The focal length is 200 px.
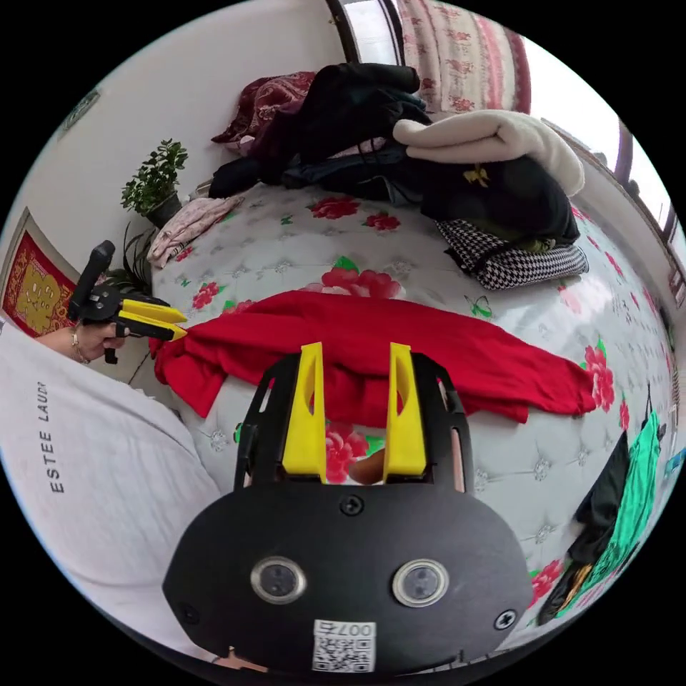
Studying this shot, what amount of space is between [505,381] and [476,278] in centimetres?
19.5

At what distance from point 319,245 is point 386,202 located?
0.240 m

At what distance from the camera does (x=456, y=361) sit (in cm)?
22.3

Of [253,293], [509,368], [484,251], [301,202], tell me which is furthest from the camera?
[301,202]

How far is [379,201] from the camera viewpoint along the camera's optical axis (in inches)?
17.31

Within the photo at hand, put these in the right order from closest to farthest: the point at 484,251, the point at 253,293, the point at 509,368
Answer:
the point at 509,368 → the point at 484,251 → the point at 253,293

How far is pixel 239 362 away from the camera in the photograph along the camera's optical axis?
0.875 ft

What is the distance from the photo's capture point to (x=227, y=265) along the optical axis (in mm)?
411

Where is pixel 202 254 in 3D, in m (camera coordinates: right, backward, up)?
(-0.419, -0.469, 0.284)

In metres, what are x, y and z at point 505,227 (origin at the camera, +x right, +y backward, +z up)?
(0.263, -0.225, 0.198)

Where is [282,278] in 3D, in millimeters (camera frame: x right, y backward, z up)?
(-115, -355, 134)

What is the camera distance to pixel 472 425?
0.207m

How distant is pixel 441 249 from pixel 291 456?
1.366 feet

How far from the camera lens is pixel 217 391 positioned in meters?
0.268

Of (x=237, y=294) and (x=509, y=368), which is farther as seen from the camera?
(x=237, y=294)

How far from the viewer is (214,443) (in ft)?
0.769

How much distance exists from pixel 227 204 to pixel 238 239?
289 millimetres

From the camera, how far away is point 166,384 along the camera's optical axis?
288 millimetres

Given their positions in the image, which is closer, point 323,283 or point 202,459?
point 202,459

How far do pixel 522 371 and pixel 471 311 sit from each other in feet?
0.384

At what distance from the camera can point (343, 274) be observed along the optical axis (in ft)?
1.101

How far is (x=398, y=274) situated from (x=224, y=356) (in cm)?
30.9

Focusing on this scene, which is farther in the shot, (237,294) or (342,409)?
(237,294)
